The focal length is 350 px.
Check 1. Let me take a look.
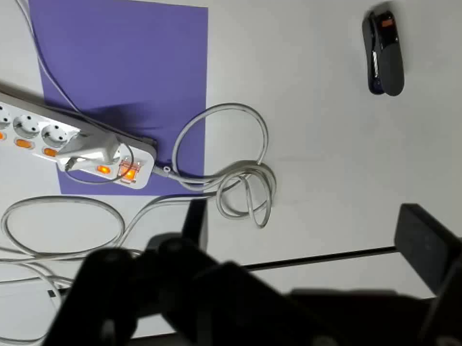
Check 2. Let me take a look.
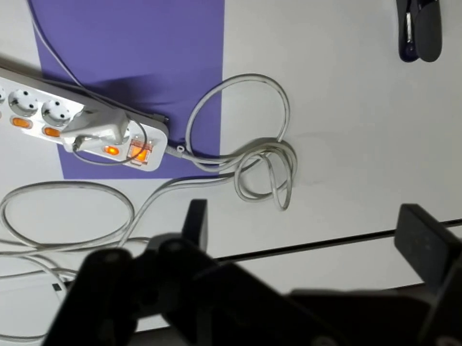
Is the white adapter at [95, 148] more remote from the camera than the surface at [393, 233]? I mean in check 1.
no

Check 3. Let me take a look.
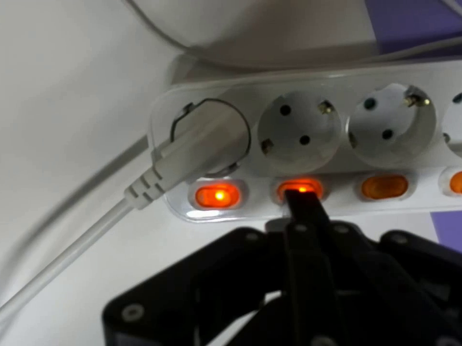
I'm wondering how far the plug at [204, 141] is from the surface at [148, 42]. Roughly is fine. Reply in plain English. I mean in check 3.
It's about 80 mm.

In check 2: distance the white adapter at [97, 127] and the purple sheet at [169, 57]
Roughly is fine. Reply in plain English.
That's roughly 156 mm.

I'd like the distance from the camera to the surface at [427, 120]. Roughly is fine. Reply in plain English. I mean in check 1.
647 mm from the camera.

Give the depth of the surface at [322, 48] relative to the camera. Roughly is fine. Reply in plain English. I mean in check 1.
Approximately 575 mm.

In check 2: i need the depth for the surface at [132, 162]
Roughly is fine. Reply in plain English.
It's about 553 mm away.

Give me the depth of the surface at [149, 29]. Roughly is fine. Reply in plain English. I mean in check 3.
195 mm.

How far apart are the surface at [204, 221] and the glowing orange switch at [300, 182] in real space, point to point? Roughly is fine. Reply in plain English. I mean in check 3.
Around 56 mm, point to point.

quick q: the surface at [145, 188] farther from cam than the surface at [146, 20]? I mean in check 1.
yes

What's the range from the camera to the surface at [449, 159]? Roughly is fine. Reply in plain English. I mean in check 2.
Somewhere near 667 mm.

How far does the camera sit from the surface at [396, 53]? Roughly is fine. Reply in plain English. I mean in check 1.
It's about 533 mm away.

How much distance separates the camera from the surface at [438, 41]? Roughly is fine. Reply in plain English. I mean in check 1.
About 585 mm from the camera.

